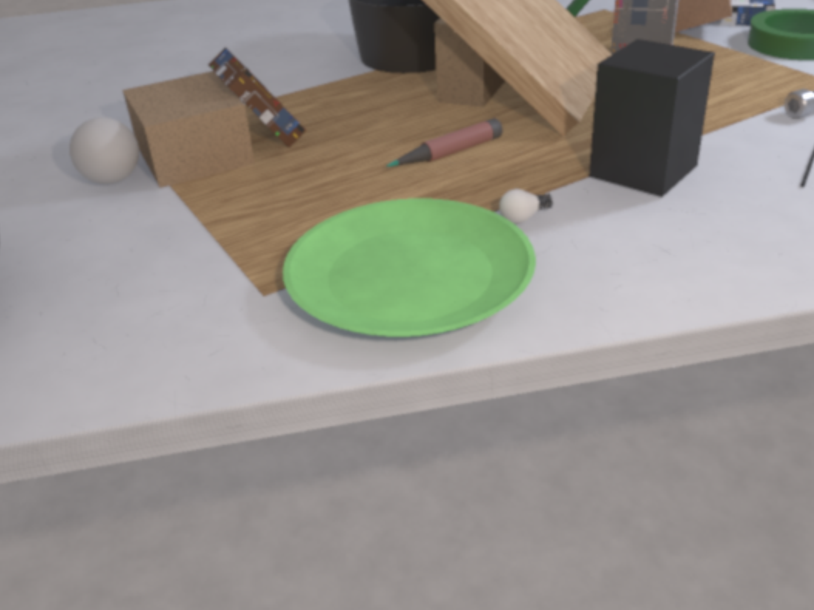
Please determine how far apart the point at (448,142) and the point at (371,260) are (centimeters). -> 17.5
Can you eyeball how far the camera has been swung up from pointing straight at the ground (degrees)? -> 54
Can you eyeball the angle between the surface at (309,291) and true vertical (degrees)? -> 66
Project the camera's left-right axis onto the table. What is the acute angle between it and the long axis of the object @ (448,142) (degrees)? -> 34
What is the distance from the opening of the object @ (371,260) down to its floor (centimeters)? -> 1.1
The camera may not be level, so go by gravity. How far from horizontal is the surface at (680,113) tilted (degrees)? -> 89
